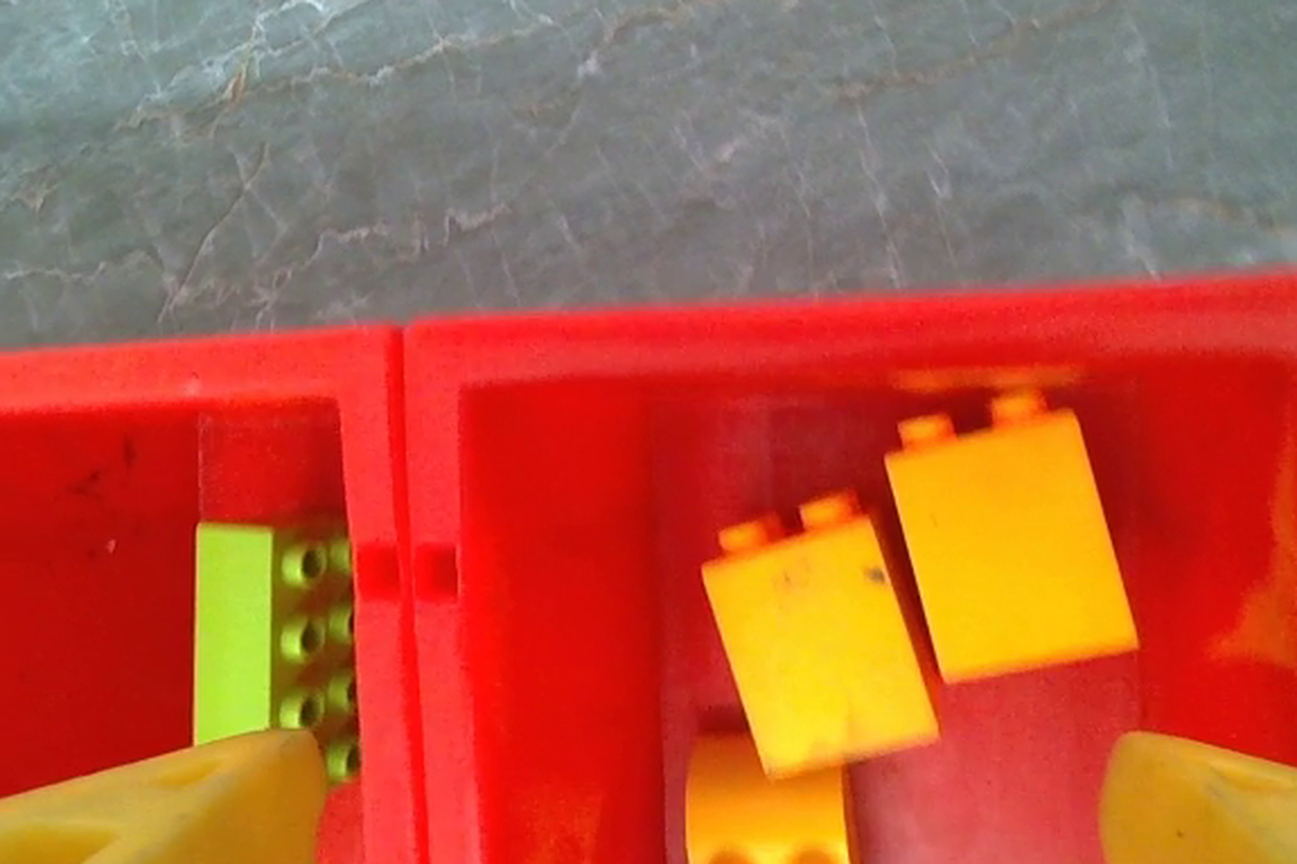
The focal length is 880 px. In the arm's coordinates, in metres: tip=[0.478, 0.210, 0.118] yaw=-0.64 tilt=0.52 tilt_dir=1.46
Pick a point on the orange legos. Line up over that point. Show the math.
Orange legos: at (822, 637)
Where the gripper would land: (814, 644)
Error right in the picture: about 0.002 m
Error up in the picture: about 0.001 m
Picture right, in the arm's axes = (cos(yaw), sin(yaw)) = (cos(-0.64), sin(-0.64)) = (0.802, -0.597)
Picture up, in the arm's axes = (-sin(yaw), cos(yaw)) = (0.597, 0.802)
Move = error right * picture right + error up * picture up = 0.002 * (0.802, -0.597) + 0.001 * (0.597, 0.802) = (0.002, 0.000) m
Target = tip + move = (0.478, 0.210) + (0.002, 0.000) = (0.480, 0.210) m
Length of the move = sqrt(0.002^2 + 0.000^2) = 0.002 m
Lined up before moving (within 0.02 m)? 0.002 < 0.02, so yes
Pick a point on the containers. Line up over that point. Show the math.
Containers: at (887, 339)
Where the gripper would land: (814, 644)
Error right in the picture: about 0.016 m
Error up in the picture: about 0.048 m
Picture right, in the arm's axes = (cos(yaw), sin(yaw)) = (cos(-0.64), sin(-0.64)) = (0.802, -0.597)
Picture up, in the arm's axes = (-sin(yaw), cos(yaw)) = (0.597, 0.802)
Move = error right * picture right + error up * picture up = 0.016 * (0.802, -0.597) + 0.048 * (0.597, 0.802) = (0.041, 0.029) m
Target = tip + move = (0.478, 0.210) + (0.041, 0.029) = (0.519, 0.239) m
Length of the move = sqrt(0.041^2 + 0.029^2) = 0.050 m
Lined up before moving (within 0.02 m)? 0.050 >= 0.02, so no
